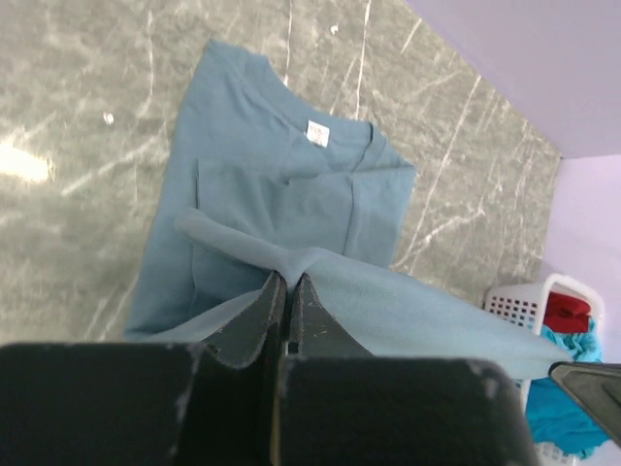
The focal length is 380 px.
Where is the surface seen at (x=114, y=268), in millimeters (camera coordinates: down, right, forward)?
(26, -154, 298)

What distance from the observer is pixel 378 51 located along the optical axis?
44.7cm

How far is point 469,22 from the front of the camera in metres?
0.48

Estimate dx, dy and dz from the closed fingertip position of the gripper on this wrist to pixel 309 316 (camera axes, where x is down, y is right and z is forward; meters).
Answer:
(0.003, 0.006, -0.052)

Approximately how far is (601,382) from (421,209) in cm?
28.5

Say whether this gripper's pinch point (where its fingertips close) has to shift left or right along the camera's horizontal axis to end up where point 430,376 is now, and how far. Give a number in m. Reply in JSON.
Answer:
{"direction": "right", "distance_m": 0.016}

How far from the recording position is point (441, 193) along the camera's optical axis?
538mm

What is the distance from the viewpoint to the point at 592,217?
724 millimetres

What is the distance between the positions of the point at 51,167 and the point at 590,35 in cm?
58.5

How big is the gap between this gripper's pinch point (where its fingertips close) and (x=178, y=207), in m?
0.21

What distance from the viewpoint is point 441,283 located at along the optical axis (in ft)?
1.82

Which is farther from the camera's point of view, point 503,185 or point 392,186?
point 503,185

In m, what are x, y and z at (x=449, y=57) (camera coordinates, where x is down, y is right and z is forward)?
(-0.248, 0.196, 0.525)

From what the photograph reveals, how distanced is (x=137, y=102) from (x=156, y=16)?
0.07 meters

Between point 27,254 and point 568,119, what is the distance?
0.78m

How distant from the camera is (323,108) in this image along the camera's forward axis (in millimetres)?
406

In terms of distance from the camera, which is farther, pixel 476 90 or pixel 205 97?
pixel 476 90

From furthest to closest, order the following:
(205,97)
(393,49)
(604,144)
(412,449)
(604,144) > (393,49) > (205,97) > (412,449)

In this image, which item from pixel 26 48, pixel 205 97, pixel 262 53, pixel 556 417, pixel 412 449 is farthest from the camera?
pixel 556 417

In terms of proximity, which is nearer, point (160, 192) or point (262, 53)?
point (160, 192)

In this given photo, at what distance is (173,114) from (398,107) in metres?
0.28

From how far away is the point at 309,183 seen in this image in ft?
1.32

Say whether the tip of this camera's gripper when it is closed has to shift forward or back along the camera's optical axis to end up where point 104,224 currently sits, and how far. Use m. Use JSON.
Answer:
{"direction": "forward", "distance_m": 0.143}

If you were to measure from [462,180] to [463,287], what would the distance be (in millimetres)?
166

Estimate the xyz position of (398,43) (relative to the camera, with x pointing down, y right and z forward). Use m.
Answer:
(-0.237, 0.110, 0.464)

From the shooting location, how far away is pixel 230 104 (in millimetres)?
344

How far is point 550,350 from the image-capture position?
0.28 metres
